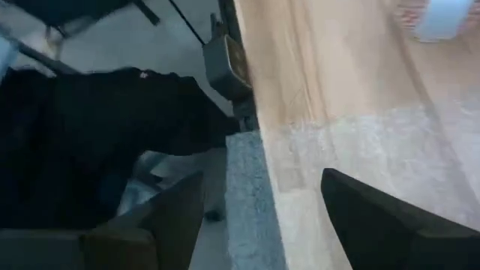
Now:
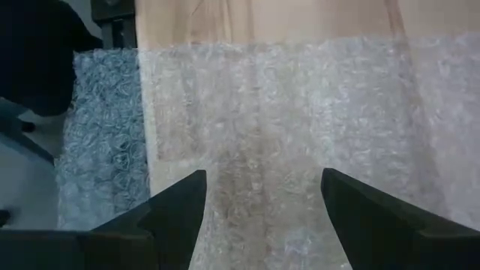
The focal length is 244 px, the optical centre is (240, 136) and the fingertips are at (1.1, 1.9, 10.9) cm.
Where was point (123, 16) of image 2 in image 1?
[249, 113]
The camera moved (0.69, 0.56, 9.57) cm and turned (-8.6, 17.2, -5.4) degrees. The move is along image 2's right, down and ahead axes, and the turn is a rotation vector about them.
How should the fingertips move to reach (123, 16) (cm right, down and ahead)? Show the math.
Same point in image 1: (249, 113)
Lens distortion: small
Corrected for the turn = (249, 113) rotated by (8.6, -17.2, 5.4) degrees = (178, 71)
Shift in x = 178 - 123 = 55 px
Pixels from centre = 178 - 240 = -62 px
Depth = (focal length * move right - pixels from centre * move ahead) / shift = (244 * 0.69 - (-62) * 9.57) / 55 = (168.36 - (-593.34)) / 55 = 761.7 / 55 = 13.8 cm
Right of the camera = (x - centre x) * depth / focal length = (123 - 240) * 13.8 / 244 = -6.6 cm
Down from the camera = (y - centre y) * depth / focal length = (16 - 136) * 13.8 / 244 = -6.8 cm
Offset = (right, down, depth) - fingertips = (-6.6, -6.8, 13.8) - (1.1, 1.9, 10.9) = (-7.7, -8.7, 2.9) cm
Between the fingers? no
